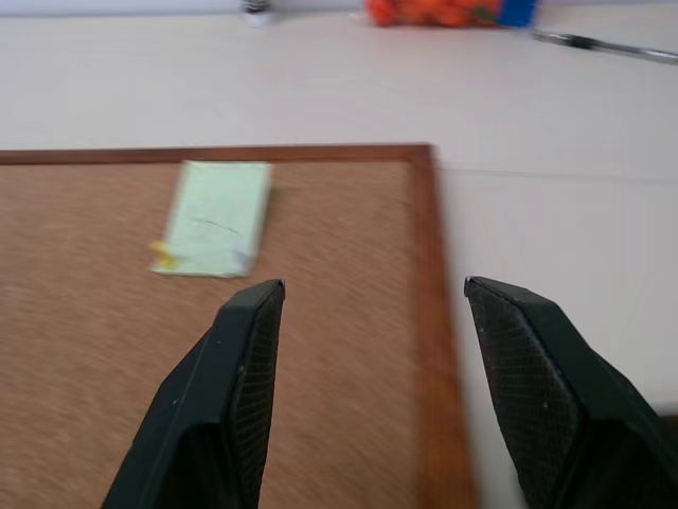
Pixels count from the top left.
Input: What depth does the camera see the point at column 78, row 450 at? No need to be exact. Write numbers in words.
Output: Fifteen centimetres
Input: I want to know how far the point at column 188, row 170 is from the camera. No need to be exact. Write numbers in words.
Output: Twenty-seven centimetres
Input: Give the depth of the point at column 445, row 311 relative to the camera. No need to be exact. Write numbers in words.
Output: Eighteen centimetres
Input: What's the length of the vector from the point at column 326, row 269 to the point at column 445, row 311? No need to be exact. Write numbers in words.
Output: Six centimetres
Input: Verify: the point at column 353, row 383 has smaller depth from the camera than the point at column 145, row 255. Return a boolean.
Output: True
